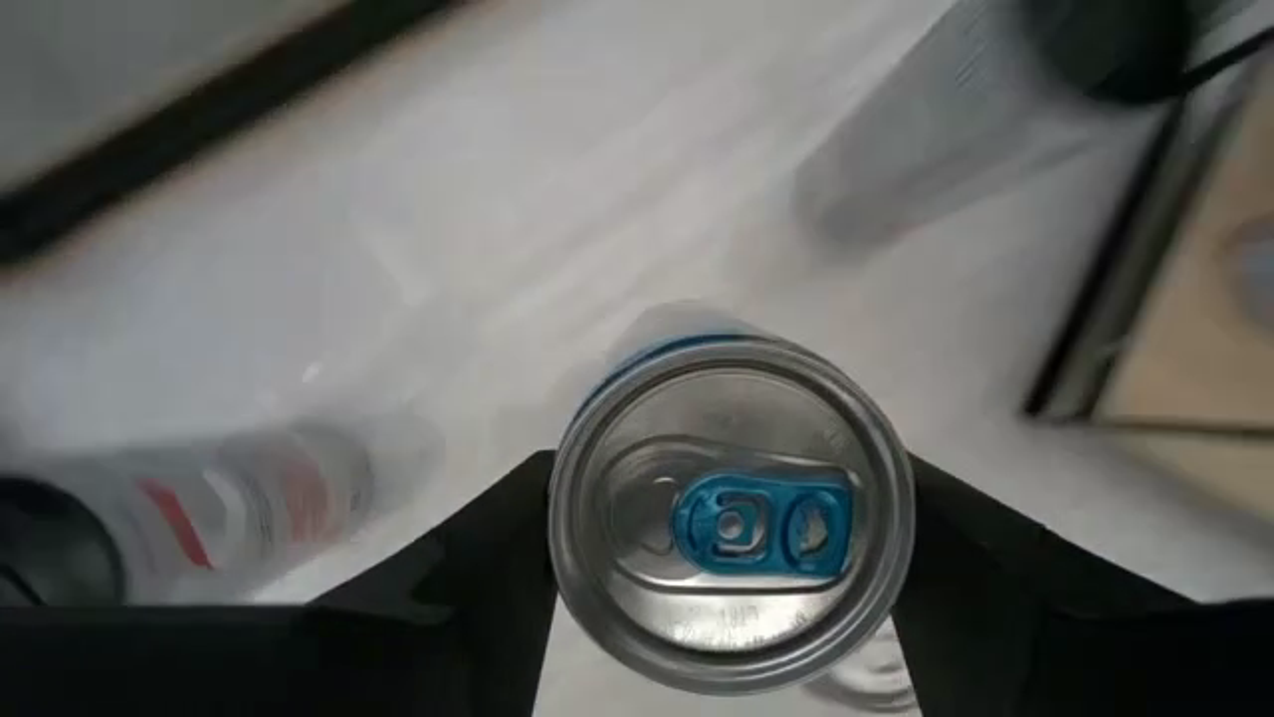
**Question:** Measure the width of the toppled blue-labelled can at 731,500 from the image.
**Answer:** 48 mm.

